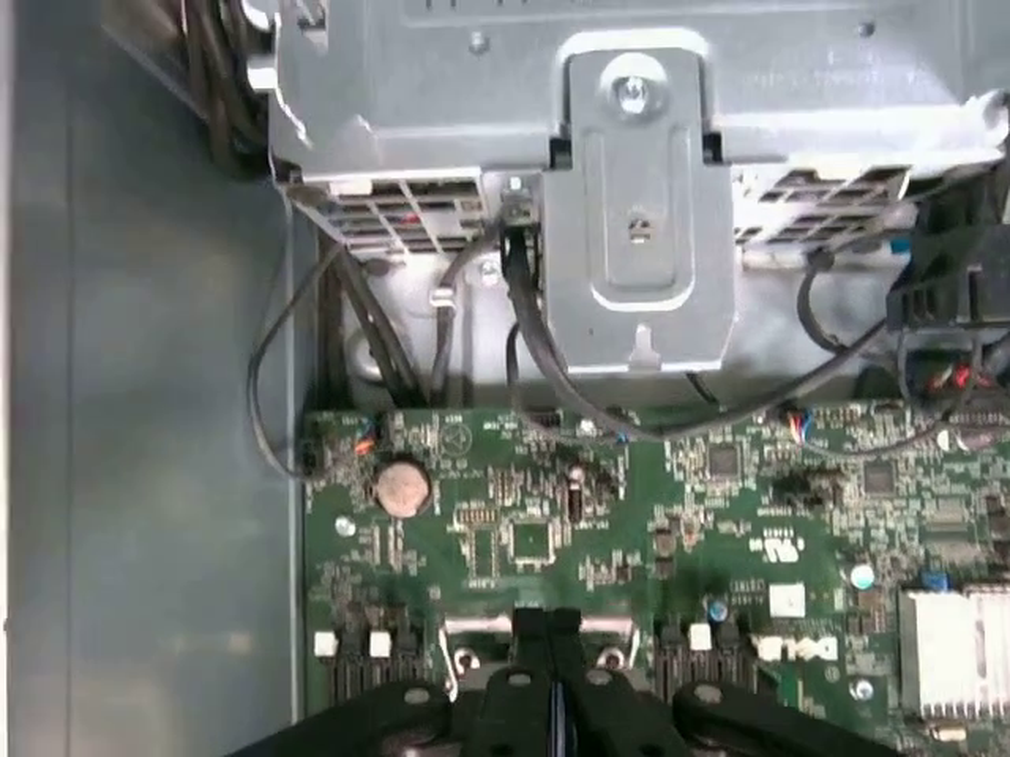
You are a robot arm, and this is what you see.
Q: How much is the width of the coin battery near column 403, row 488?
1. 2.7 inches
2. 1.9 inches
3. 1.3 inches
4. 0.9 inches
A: 4
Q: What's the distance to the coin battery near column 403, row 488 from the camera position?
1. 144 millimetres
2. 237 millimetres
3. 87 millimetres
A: 2
